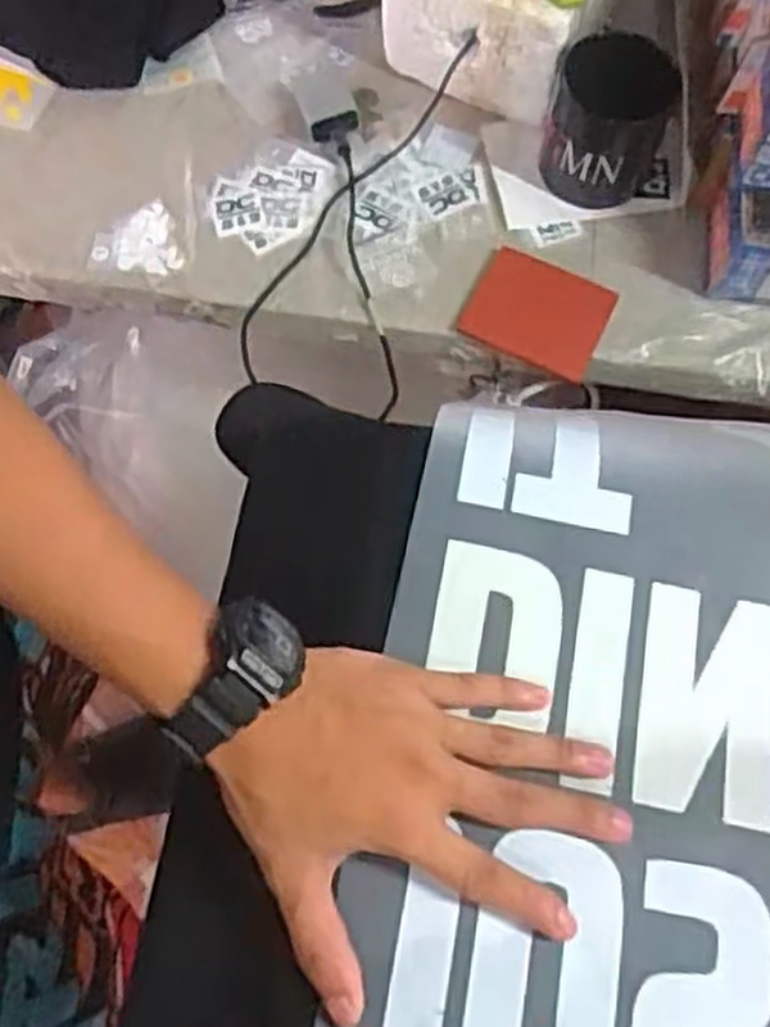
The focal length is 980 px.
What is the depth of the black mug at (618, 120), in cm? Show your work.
Endpoints: (632, 33), (589, 209)
Actual size ≈ 12.7 cm
Size in the image = √((632 − 589)² + (209 − 33)²) = 181 px
Depth = focal length × actual size ÷ size in the image = 980 × 12.7 ÷ 181 = 68.8 cm
